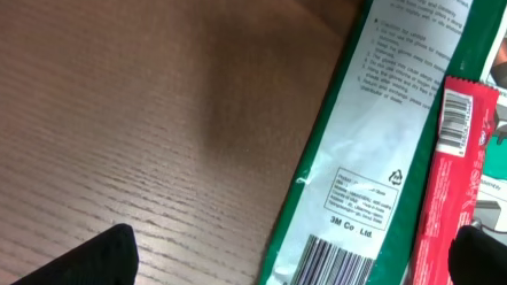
> I need to point straight at the black printed barcode seen at [332, 272]. How much left/right, how much up/down, in m? Return JSON. Use signs: + is right and up.
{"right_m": 0.022, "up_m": -0.085}
> Distance, please: fingertips to the red snack bag seen at [469, 98]. Answer in m. Return JSON.
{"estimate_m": 0.144}
> If the gripper moves 0.041 m in the direction it points, is it still short of the black printed barcode seen at [332, 272], or not? Return JSON.
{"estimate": true}
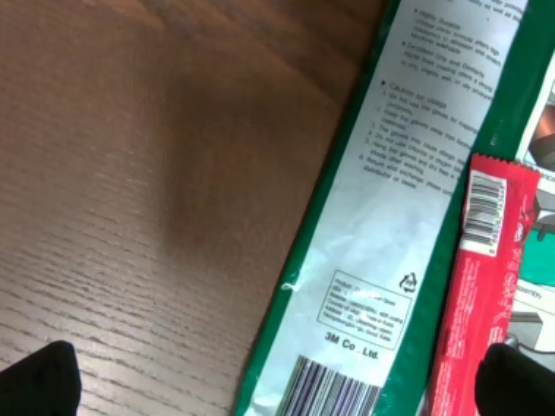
> I need to point straight at the black printed barcode seen at [327, 405]. How much left/right, how much up/down, in m? Return JSON. Count right and up as positive.
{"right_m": 0.022, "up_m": -0.085}
> Distance, please: fingertips to the white barcode label seen at [486, 186]. Answer in m. Return JSON.
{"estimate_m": 0.138}
> If the gripper moves 0.1 m in the direction it points, is it still short of the black printed barcode seen at [327, 405], or not? Return JSON.
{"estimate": false}
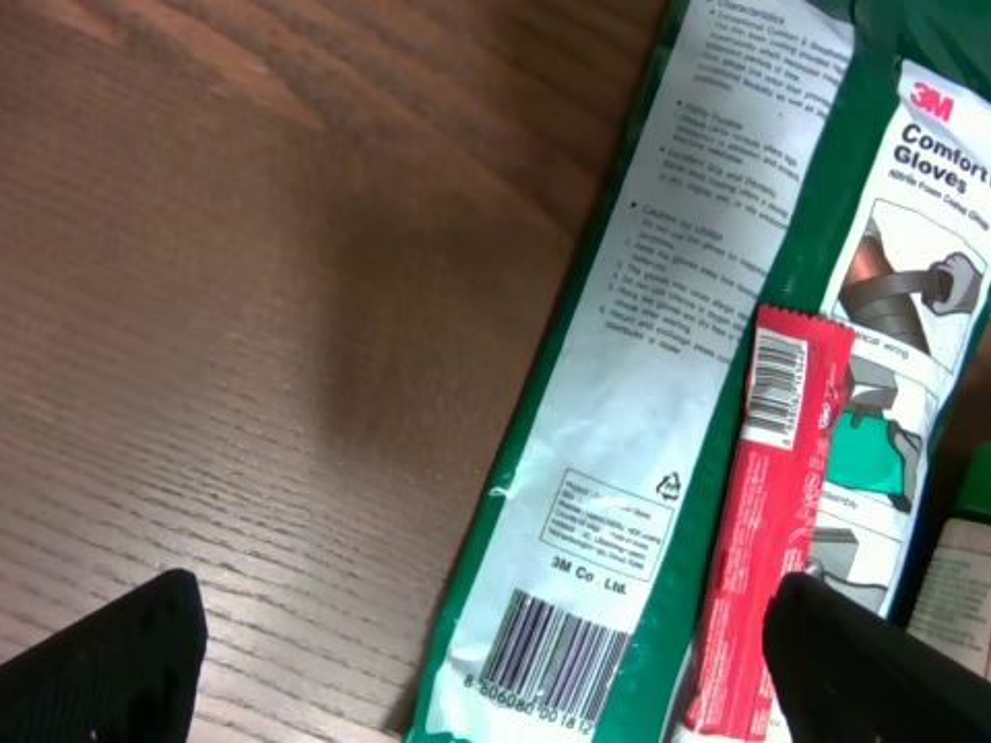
> I need to point straight at the black printed barcode seen at [554, 659]. How much left/right, how much up/down, in m? Return JSON. Count right and up as positive.
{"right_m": 0.022, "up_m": -0.085}
> Distance, please: fingertips to the white barcode label seen at [779, 351]. Answer in m. Return JSON.
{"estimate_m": 0.138}
> If the gripper moves 0.05 m in the direction it points, is it still short of the black printed barcode seen at [554, 659], or not? Return JSON.
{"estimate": true}
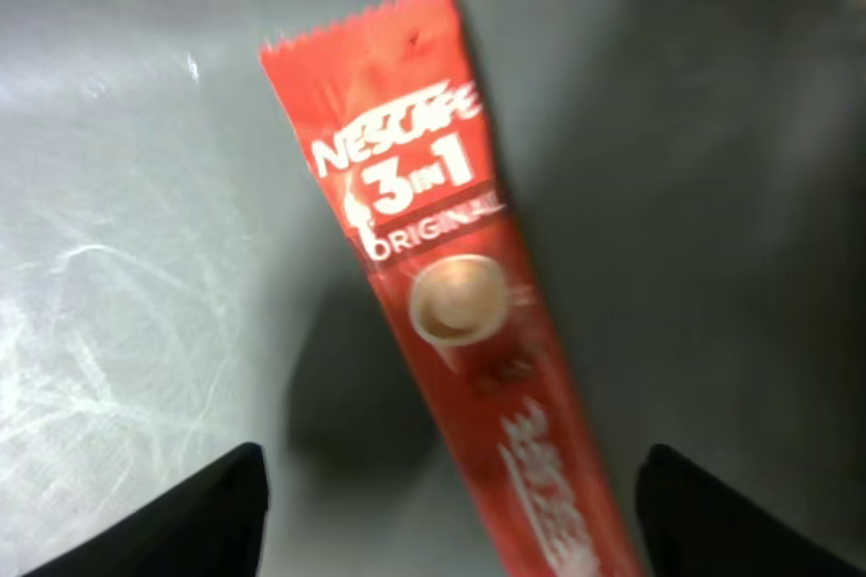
> I need to point straight at the red glossy packet seen at [371, 79]. How much left/right, how much up/down, in m? Return JSON. Count right and up as positive.
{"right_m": -0.012, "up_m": 0.065}
> If the gripper moves 0.01 m in the direction it points, is it still short of the red glossy packet seen at [371, 79], or not? Return JSON.
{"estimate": true}
